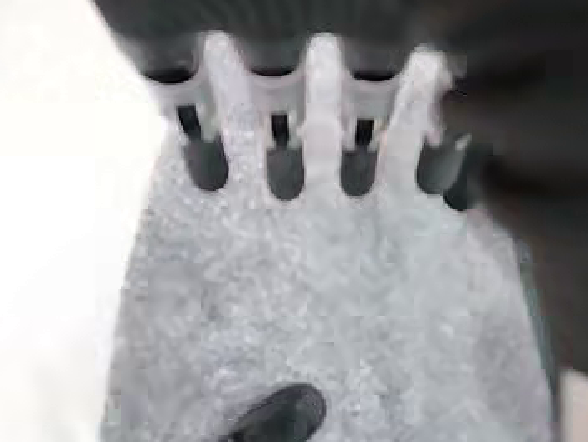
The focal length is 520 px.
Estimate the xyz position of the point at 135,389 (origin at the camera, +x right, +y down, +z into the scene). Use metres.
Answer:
(-0.188, 0.199, 0.592)

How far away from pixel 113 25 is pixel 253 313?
55.6 centimetres

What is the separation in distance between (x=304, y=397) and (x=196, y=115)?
1.592ft

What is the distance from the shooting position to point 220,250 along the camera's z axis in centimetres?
64.0

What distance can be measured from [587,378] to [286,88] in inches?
4.34

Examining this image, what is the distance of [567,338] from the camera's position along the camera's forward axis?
0.223 feet

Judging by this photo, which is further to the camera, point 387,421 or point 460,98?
point 387,421

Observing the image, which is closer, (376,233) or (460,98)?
(460,98)

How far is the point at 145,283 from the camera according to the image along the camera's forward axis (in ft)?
2.115

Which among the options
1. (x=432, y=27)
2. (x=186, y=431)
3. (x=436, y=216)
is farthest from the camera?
(x=436, y=216)

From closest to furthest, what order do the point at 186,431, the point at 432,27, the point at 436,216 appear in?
1. the point at 432,27
2. the point at 186,431
3. the point at 436,216

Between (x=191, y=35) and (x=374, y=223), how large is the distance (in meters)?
0.583

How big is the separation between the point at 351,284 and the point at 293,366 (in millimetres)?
124

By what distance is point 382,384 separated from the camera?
1.967ft

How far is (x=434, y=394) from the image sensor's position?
59.0 centimetres

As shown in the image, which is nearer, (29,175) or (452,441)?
(452,441)

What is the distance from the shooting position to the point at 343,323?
0.624 meters

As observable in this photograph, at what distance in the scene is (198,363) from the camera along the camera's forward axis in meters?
0.592

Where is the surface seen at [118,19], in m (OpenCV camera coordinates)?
(-0.024, -0.027, 0.079)

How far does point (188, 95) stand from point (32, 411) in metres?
0.576

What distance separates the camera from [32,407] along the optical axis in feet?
1.890

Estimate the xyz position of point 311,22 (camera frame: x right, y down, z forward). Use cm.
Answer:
(0.2, -2.4, 7.0)

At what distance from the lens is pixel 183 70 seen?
10.8cm
